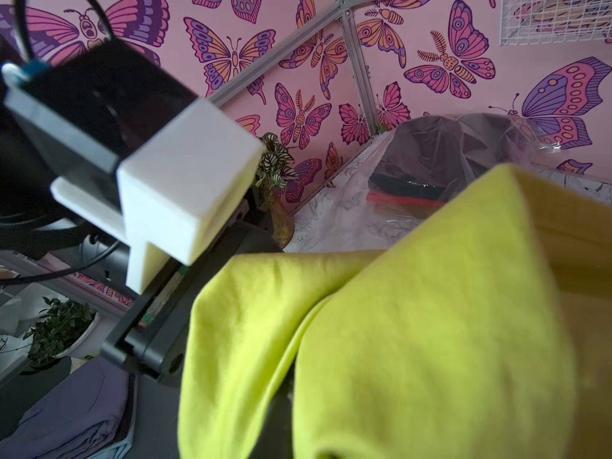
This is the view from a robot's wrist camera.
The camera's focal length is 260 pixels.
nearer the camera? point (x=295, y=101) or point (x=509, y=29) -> Point (x=509, y=29)
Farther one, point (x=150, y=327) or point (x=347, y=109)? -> Point (x=347, y=109)
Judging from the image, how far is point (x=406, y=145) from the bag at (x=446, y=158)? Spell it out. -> One hundred seventeen millimetres
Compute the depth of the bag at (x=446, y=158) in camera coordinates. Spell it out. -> Five hundred seventy-three millimetres
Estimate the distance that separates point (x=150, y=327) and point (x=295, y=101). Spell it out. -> Eight hundred four millimetres
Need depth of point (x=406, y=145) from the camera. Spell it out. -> Six hundred sixty-one millimetres
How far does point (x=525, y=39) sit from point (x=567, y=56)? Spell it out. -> Seventy-seven millimetres
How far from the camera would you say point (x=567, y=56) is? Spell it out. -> Four hundred fifty-four millimetres
